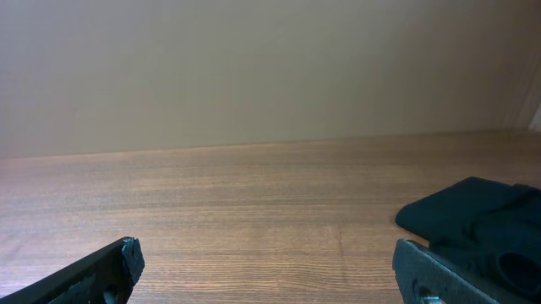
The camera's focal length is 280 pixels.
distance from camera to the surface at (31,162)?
0.644 m
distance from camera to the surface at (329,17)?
0.502 m
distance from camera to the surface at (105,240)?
0.382 m
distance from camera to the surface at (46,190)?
0.520 m
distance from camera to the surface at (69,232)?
0.401 m
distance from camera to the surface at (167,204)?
0.447 m
